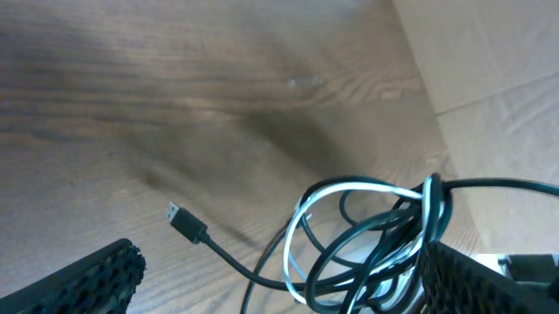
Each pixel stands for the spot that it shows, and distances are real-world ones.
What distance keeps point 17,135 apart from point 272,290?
279mm

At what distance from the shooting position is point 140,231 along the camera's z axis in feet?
0.835

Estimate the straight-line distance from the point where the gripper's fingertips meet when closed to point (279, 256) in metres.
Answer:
0.263

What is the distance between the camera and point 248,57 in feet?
1.297

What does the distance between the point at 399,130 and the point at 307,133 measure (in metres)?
0.301

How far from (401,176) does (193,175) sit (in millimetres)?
441

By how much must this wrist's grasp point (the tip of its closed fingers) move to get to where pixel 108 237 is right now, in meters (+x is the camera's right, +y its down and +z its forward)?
(-0.146, 0.035, 0.143)

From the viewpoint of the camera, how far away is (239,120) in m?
0.358

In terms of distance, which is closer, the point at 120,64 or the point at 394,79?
the point at 120,64

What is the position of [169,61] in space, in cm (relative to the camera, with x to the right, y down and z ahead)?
(-12.7, -10.7, 31.6)

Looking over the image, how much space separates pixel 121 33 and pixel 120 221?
0.192 meters

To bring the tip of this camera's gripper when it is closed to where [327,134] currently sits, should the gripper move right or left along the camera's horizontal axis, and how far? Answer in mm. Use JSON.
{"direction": "right", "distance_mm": 76}

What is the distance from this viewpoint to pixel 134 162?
0.267 m

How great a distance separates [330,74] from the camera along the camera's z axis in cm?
51.3

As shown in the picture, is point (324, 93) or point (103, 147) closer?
point (103, 147)

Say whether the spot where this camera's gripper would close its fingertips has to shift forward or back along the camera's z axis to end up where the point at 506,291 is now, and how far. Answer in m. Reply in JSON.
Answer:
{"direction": "back", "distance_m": 0.033}

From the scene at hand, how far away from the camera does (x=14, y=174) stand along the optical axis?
21.1 cm

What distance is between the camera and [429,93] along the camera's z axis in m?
0.794

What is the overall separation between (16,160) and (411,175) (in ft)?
2.056

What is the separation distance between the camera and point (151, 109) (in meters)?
0.290

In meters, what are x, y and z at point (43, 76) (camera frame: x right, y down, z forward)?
(-0.203, -0.069, 0.238)

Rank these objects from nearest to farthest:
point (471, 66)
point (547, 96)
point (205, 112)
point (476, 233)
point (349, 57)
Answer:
point (205, 112)
point (349, 57)
point (547, 96)
point (471, 66)
point (476, 233)

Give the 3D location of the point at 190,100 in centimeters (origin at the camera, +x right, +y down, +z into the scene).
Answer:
(-10.3, -6.4, 32.1)

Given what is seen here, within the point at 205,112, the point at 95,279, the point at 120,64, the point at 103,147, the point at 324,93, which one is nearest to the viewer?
the point at 95,279

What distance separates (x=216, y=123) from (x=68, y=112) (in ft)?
0.462

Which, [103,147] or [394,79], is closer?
[103,147]

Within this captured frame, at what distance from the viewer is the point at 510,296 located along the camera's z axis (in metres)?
0.061
